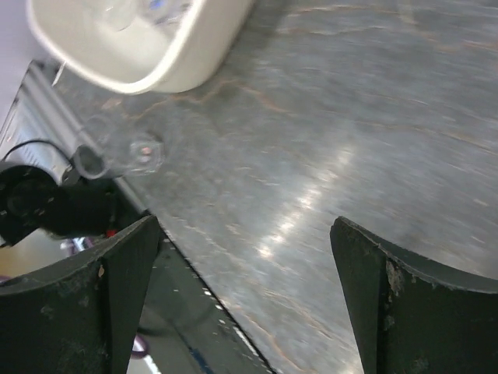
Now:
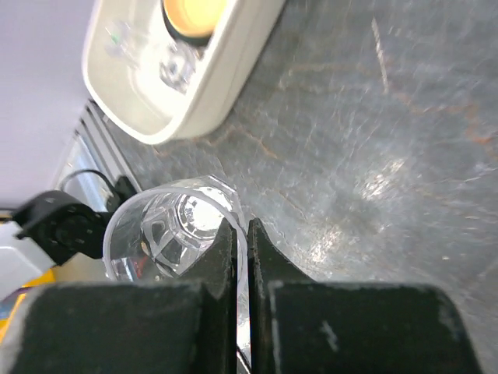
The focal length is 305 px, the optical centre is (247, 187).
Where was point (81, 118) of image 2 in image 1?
[22, 84]
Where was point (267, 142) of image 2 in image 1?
[268, 94]
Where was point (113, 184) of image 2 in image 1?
[70, 154]
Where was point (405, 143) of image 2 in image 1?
[431, 85]
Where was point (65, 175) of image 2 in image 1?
[3, 152]
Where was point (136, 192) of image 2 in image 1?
[101, 164]
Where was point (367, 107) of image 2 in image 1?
[387, 49]
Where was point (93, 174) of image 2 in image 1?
[41, 145]
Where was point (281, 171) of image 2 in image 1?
[286, 126]
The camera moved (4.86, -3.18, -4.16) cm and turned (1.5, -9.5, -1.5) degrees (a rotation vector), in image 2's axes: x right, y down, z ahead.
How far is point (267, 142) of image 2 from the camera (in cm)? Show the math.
Match in image 1: (268, 94)
Lens distortion: small
Corrected for the turn = (268, 94) rotated by (-1.5, 9.5, 1.5) degrees = (322, 102)
Parallax in x = 322 - 267 = 55 px
Pixels from centre = 322 - 247 = 75 px
Depth = (focal length · move right - pixels from centre · move ahead) / parallax = (305 · 4.86 - 75 · (-4.16)) / 55 = (1482.3 - (-312)) / 55 = 1794.3 / 55 = 32.6 cm
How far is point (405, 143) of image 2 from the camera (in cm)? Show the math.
Match in image 1: (431, 85)
Lens distortion: small
Corrected for the turn = (431, 85) rotated by (-1.5, 9.5, 1.5) degrees = (509, 88)
Parallax in x = 509 - 405 = 104 px
Pixels from centre = 509 - 247 = 262 px
Depth = (focal length · move right - pixels from centre · move ahead) / parallax = (305 · 4.86 - 262 · (-4.16)) / 104 = (1482.3 - (-1089.92)) / 104 = 2572.22 / 104 = 24.7 cm
